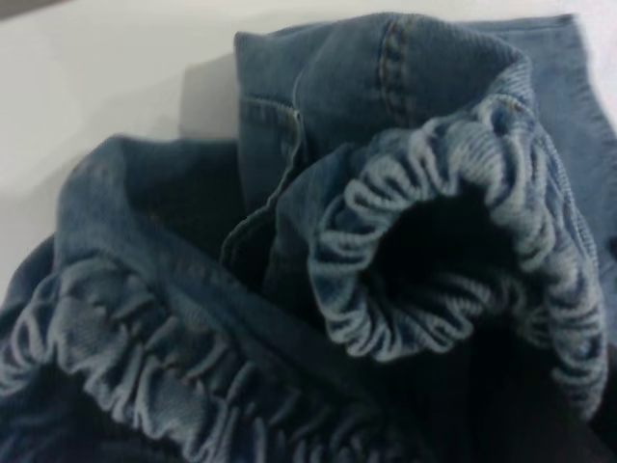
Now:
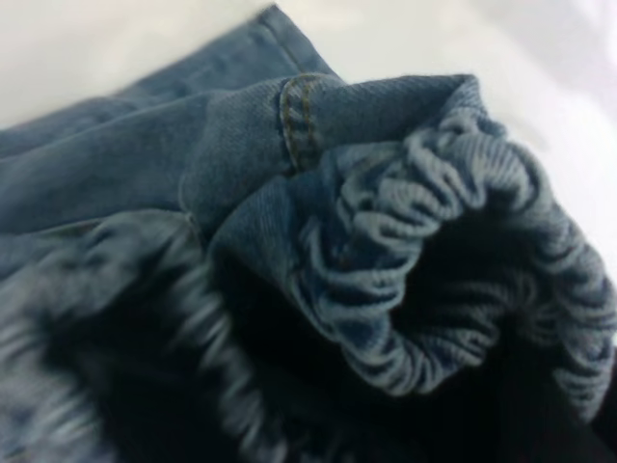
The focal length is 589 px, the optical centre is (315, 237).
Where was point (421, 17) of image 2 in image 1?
out of view
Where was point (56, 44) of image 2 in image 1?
out of view
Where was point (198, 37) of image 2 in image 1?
[513, 17]
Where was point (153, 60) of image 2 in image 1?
[480, 20]
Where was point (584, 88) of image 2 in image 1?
out of view
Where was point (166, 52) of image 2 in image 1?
[490, 18]
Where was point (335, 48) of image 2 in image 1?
[602, 70]
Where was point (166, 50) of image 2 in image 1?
[490, 17]
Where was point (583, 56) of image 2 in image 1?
out of view
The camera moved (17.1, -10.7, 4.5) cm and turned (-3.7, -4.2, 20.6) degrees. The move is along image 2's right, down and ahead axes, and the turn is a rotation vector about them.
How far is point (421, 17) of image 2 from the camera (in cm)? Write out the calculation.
Match in image 1: out of view, so can't triangulate
Depth ≈ 40.4 cm
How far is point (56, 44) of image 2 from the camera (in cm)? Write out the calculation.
Match in image 1: out of view, so can't triangulate
Depth ≈ 33.2 cm
